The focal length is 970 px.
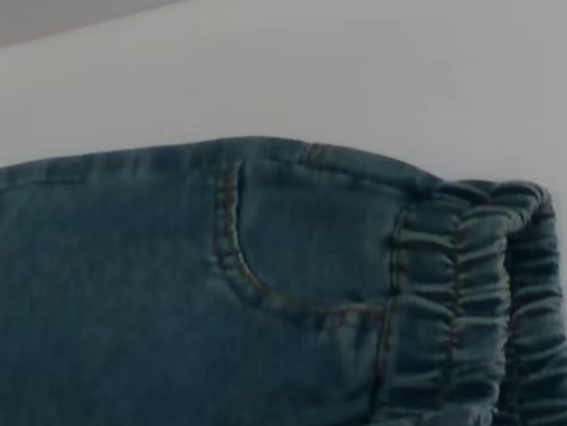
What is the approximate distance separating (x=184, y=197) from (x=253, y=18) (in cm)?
10.9

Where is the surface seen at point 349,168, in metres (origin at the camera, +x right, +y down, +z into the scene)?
(0.026, -0.017, 0.377)

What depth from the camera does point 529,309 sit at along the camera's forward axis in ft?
1.073

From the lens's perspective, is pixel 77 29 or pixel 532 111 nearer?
pixel 532 111

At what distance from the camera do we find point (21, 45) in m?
0.521

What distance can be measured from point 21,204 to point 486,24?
0.221 meters

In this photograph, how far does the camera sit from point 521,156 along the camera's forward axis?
1.199 ft

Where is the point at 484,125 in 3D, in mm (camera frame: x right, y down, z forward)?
(79, -34, 379)

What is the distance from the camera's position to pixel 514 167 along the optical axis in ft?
1.194

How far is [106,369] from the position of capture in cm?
37.6

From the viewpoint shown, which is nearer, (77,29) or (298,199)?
(298,199)

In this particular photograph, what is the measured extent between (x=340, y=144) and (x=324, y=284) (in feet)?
0.235

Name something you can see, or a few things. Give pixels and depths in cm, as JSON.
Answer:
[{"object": "stitched pocket", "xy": [257, 253], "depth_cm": 37.7}, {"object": "waistband", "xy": [466, 367], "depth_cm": 31.0}]

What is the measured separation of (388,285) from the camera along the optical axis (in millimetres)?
341

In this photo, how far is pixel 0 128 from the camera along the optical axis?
48.8 centimetres

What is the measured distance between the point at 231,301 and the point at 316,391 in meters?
0.055

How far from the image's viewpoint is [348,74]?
422 mm
